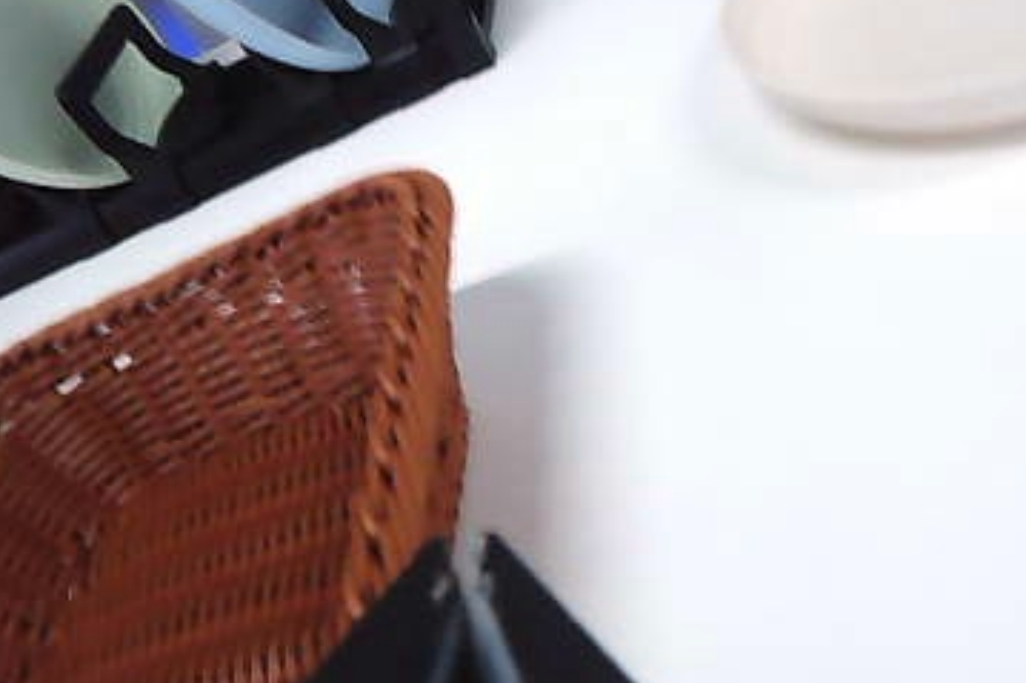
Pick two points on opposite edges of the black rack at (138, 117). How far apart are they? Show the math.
True size ≈ 10.2 cm
Edge pixels: (91, 34), (188, 206)
Size in pixels = sqrt((188 - 91)^2 + (206 - 34)^2) = 197 px
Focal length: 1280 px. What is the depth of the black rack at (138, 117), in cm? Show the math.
Depth = focal length * true size / size in pixels = 1280 * 10.2 / 197 = 66.3 cm
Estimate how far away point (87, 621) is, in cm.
38.7
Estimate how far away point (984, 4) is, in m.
0.40
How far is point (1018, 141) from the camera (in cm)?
35.0
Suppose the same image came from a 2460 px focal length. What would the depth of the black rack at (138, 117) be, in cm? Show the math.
Depth = focal length * true size / size in pixels = 2460 * 10.2 / 197 = 127.4 cm
